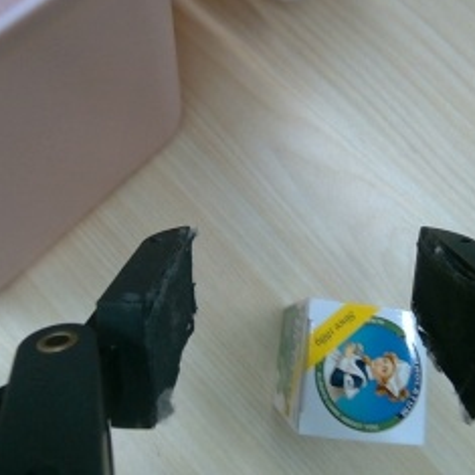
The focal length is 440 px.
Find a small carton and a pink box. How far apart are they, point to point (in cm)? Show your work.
Small carton: at (350, 348), depth ≈ 15.1 cm
Pink box: at (9, 93), depth ≈ 11.1 cm
Gap across the image ≈ 12.1 cm
Depth gap = 15.1 - 11.1 = 4.0 cm
Straight-line distance = √(gap across the image² + depth gap²) = √(12.1² + 4.0²) = 12.7 cm
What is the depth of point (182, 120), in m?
0.230
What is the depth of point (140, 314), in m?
0.069
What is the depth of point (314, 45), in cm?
24.9
